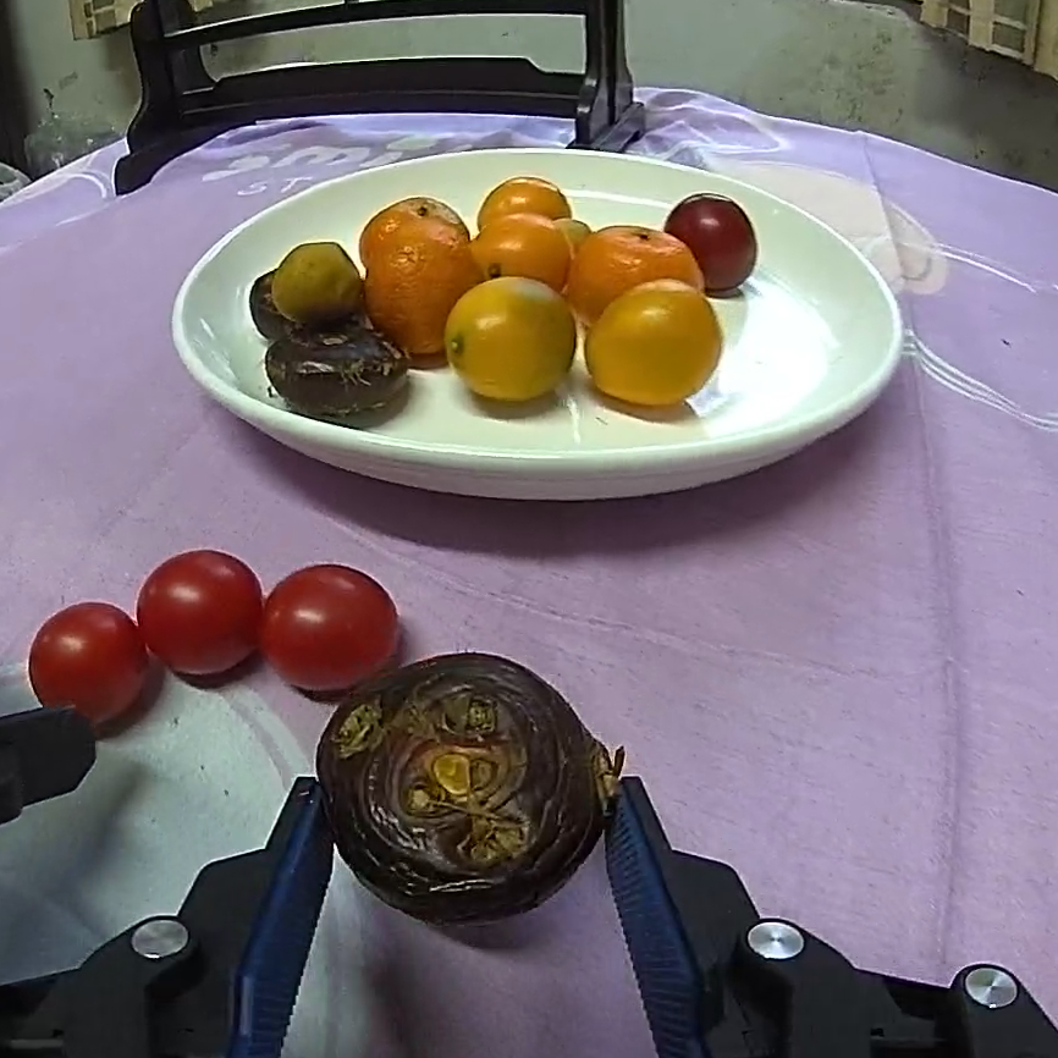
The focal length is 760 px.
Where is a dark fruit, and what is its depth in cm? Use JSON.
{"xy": [469, 786], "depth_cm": 10.6}
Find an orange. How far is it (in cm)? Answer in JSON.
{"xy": [653, 350], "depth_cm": 19.8}
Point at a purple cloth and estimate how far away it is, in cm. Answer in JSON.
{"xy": [1032, 676], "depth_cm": 15.3}
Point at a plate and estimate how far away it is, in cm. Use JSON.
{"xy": [816, 323], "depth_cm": 24.4}
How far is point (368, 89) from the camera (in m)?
0.420
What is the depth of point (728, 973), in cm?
7.2
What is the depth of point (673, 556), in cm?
19.0
